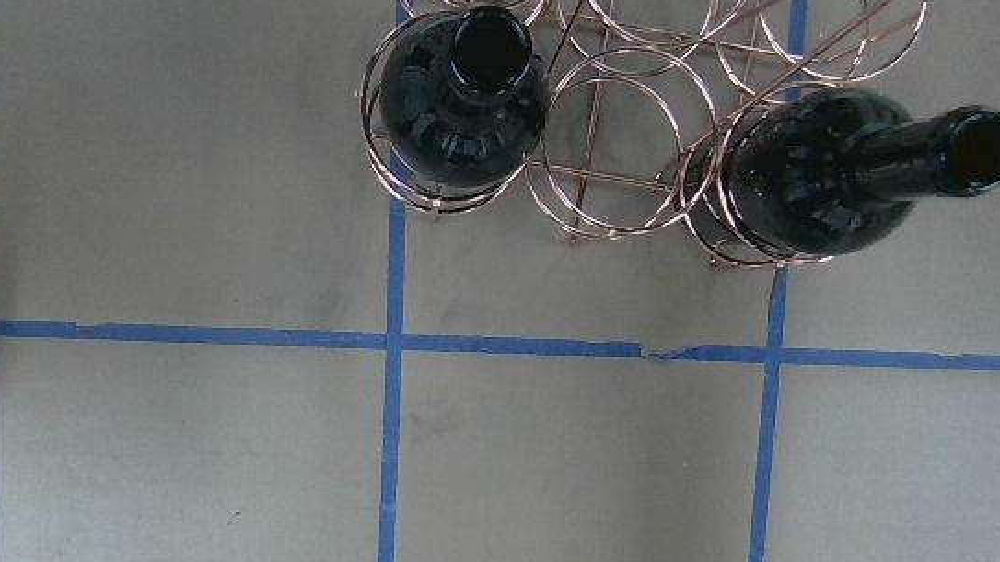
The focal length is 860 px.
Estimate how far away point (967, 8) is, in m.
0.523
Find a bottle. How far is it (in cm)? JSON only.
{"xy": [461, 54], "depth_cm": 26.0}
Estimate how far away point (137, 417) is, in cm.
52.0
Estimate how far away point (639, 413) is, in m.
0.539
